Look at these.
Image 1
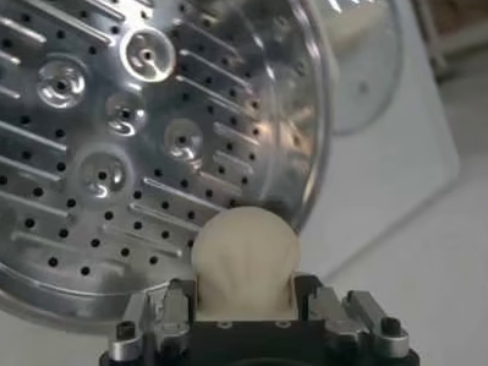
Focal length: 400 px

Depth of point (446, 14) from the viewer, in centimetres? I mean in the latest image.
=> About 152.0 cm.
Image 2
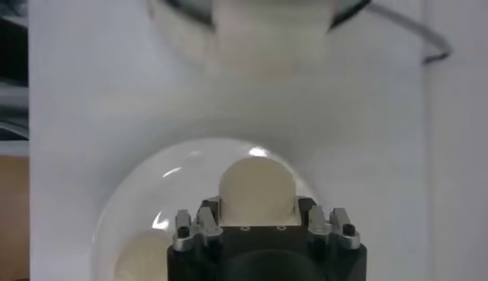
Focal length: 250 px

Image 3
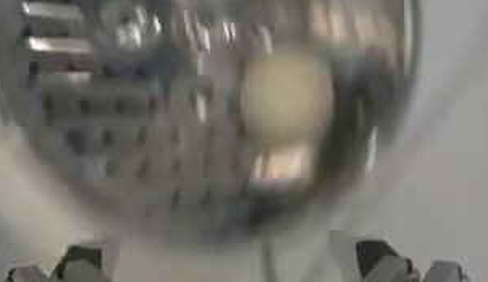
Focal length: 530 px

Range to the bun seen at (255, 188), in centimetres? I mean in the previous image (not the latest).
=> It's 21.4 cm away.
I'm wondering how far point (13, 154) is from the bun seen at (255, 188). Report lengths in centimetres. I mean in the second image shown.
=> It's about 95.9 cm.
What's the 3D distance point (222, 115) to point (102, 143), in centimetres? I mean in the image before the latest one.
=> The distance is about 16.7 cm.
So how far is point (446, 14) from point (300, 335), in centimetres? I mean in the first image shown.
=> My estimate is 168.8 cm.
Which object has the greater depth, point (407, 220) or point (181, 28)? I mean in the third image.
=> I'd go with point (407, 220).
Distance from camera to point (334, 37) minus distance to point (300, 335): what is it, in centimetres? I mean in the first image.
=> That's about 37.7 cm.
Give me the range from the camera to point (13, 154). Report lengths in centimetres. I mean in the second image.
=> About 80.1 cm from the camera.
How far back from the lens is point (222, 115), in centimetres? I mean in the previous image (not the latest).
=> The camera is 36.3 cm from point (222, 115).
